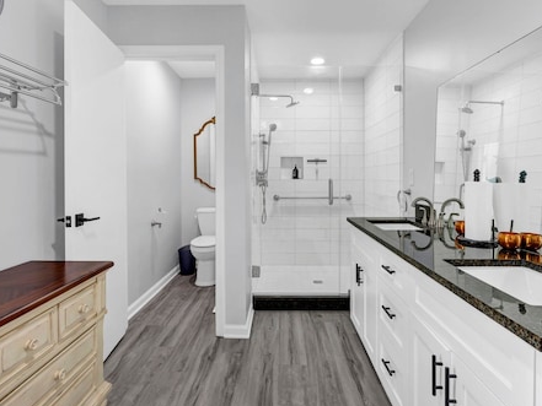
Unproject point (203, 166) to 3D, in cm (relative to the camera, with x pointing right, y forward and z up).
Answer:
(-87, 490, 48)

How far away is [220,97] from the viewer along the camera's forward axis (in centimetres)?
280

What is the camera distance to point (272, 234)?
166 inches

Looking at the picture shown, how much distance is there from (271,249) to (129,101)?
2.08 meters

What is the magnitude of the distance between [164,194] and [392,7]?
2.92 meters

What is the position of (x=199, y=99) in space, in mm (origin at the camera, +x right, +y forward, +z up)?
(-920, 4863, 1342)

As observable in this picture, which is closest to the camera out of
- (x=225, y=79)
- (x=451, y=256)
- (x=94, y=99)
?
(x=451, y=256)

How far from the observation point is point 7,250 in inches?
74.3

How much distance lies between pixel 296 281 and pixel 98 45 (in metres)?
2.73

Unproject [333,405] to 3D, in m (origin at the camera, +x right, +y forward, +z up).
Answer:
(0.33, 2.06, -1.07)

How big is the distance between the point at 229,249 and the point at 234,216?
255mm

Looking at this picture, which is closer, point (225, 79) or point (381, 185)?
point (225, 79)

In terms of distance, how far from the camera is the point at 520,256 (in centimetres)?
151

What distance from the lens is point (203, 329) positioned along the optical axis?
3058mm

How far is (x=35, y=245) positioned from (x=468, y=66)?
2.69 m

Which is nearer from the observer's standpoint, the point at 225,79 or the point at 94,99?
the point at 94,99

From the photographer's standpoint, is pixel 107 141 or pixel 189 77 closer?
pixel 107 141

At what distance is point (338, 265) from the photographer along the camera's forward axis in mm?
3851

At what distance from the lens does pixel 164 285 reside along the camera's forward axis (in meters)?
4.15

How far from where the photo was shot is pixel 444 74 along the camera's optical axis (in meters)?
2.58

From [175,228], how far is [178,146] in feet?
3.42

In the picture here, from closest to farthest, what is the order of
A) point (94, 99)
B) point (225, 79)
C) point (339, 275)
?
point (94, 99) < point (225, 79) < point (339, 275)

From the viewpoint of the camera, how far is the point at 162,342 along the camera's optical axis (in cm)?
282
